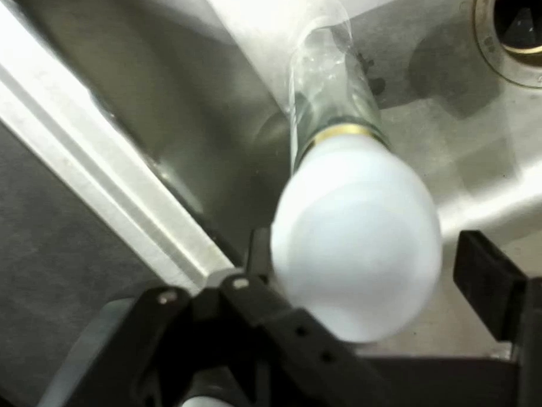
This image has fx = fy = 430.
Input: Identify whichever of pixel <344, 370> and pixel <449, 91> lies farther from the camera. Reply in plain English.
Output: It's pixel <449, 91>.
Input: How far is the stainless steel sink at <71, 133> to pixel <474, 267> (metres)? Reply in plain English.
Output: 0.184 m
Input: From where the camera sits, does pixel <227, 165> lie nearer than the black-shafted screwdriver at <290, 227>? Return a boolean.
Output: I don't see a black-shafted screwdriver.
